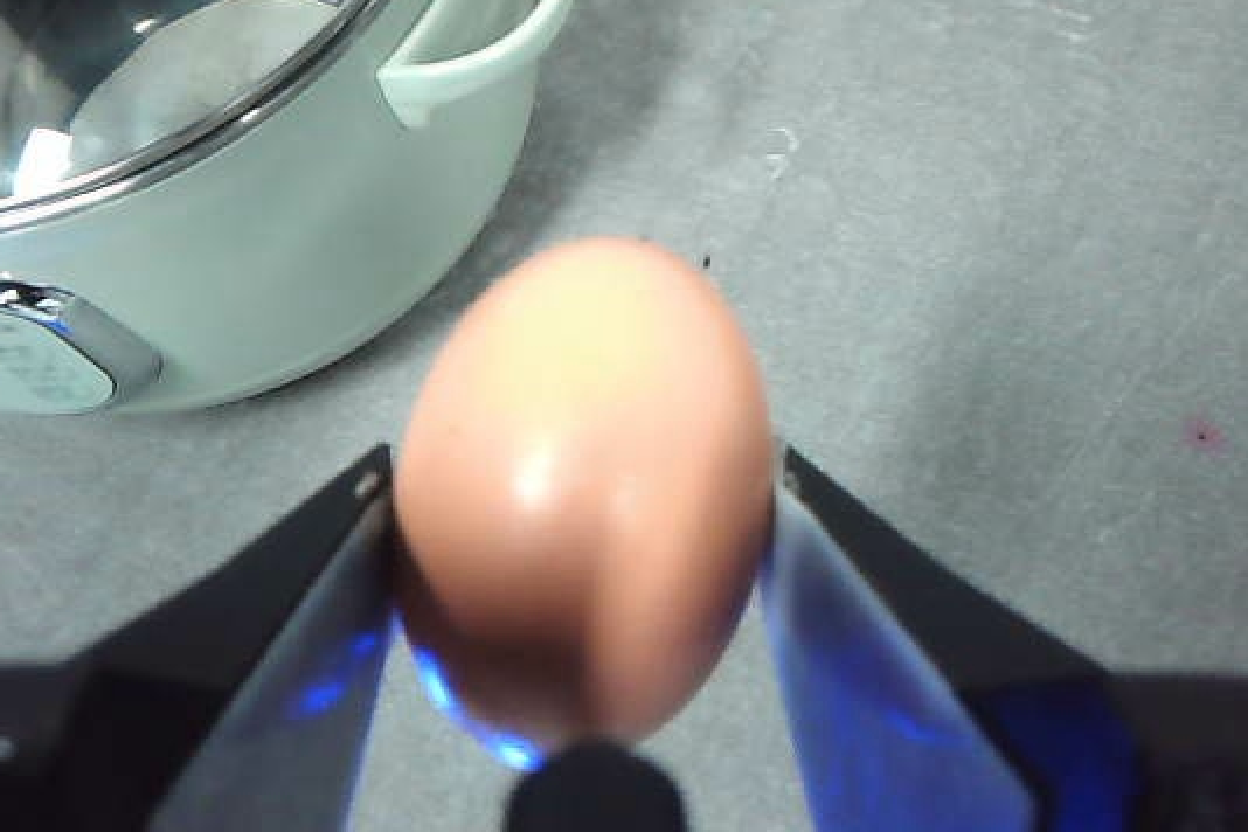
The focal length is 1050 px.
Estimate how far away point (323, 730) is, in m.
0.099
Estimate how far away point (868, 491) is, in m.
0.324
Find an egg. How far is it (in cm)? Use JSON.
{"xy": [585, 468], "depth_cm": 10.0}
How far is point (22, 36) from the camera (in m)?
0.401
